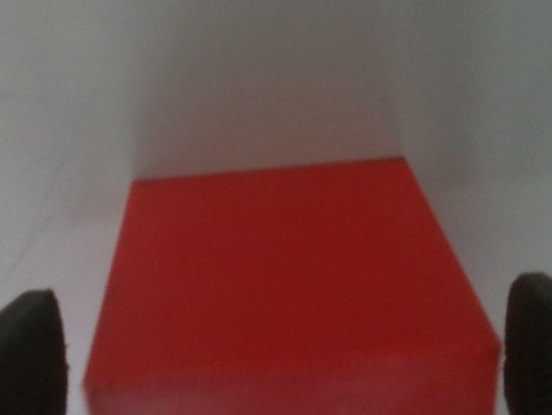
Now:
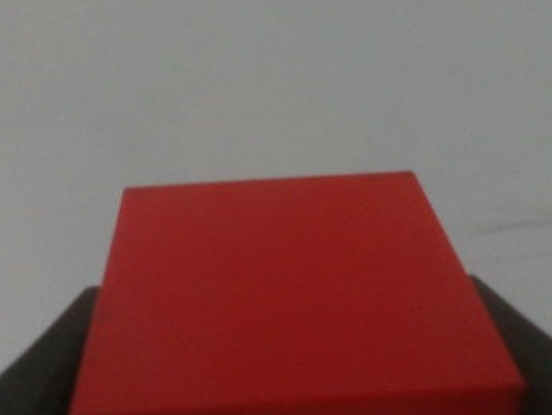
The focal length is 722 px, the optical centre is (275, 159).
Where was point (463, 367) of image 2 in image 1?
on the gripper
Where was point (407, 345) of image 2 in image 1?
on the gripper
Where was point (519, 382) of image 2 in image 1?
on the gripper
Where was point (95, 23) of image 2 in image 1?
out of view
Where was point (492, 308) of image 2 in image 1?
on the gripper
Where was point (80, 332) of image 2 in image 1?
on the gripper
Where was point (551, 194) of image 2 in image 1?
out of view
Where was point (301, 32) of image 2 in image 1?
out of view
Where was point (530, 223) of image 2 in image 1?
out of view
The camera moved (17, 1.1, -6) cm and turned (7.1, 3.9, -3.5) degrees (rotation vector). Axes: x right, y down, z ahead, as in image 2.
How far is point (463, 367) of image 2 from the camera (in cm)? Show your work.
In image 1: it moves with the camera, so can't triangulate
Depth ≈ 8.7 cm
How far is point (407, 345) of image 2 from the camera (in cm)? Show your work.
In image 1: it moves with the camera, so can't triangulate
Depth ≈ 9.0 cm
